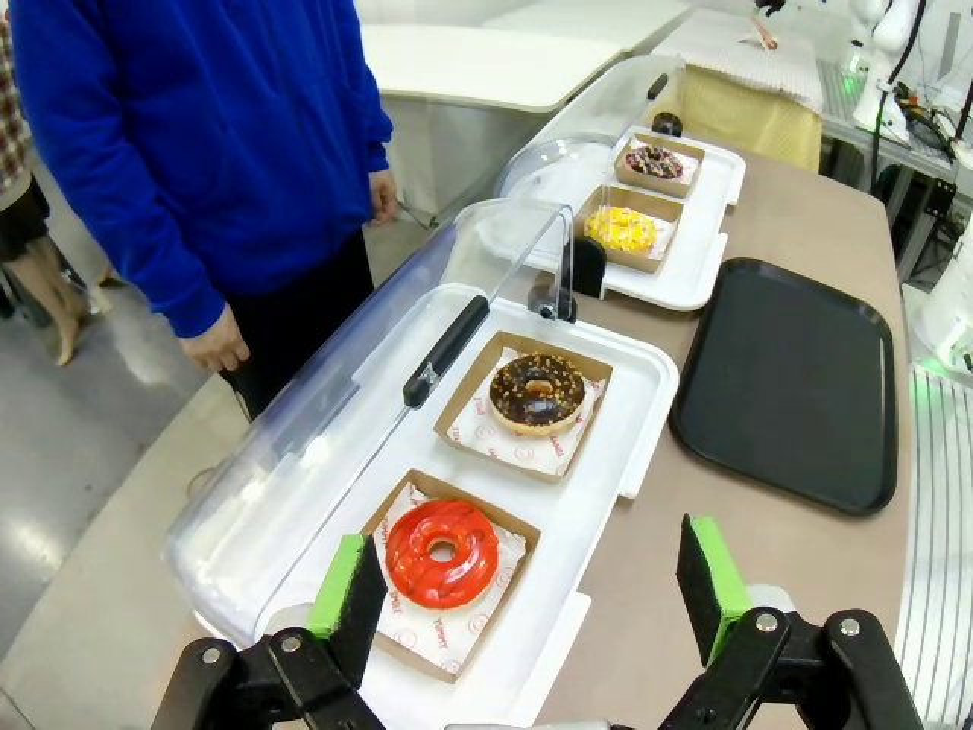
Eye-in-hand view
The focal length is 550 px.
Does the red donut at (437,584) fit in 5 cm of space side to side? Write 1 for yes and 0 for no.
0
Compute the depth of the red donut at (437,584) in camera coordinates. (in centimeters) No need to be exact. Leave out the unit.
40
the chocolate donut at (538,388) how wide
(in centimeters) No need to be exact. Leave out the unit.
9
Estimate the camera's range to the small brown cardboard tray at (593,368). (in centimeters) No need to be exact. Leave out the unit.
56
